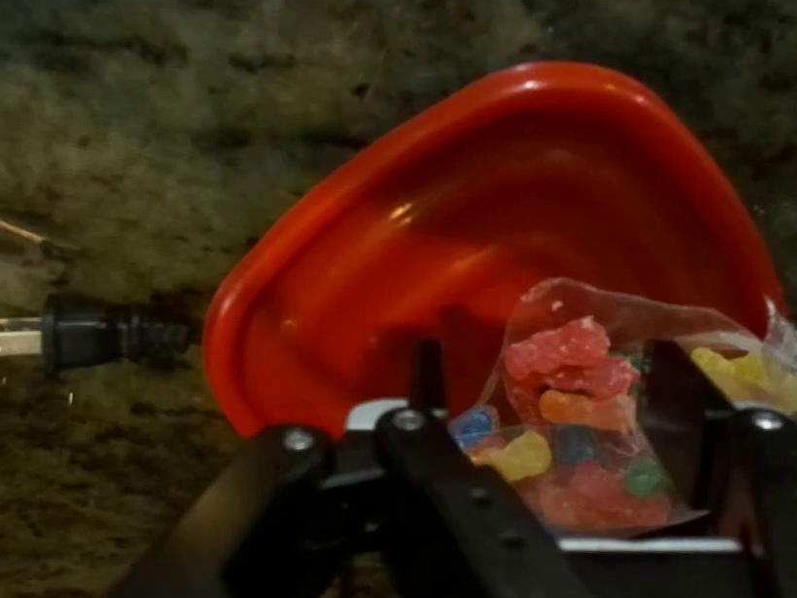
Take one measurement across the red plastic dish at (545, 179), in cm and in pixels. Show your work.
True size ≈ 14.0 cm
Edge pixels: (209, 312), (723, 176)
Apparent size = √((723 - 209)² + (312 - 176)²) = 532 px
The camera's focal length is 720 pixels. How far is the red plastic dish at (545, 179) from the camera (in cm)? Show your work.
Distance from the camera = focal length · true size / apparent size = 720 · 14.0 / 532 = 18.9 cm
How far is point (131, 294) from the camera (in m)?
0.21
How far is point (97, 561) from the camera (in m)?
0.27
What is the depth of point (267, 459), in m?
0.11
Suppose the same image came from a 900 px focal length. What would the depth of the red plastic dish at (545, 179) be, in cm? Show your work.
Distance from the camera = focal length · true size / apparent size = 900 · 14.0 / 532 = 23.7 cm
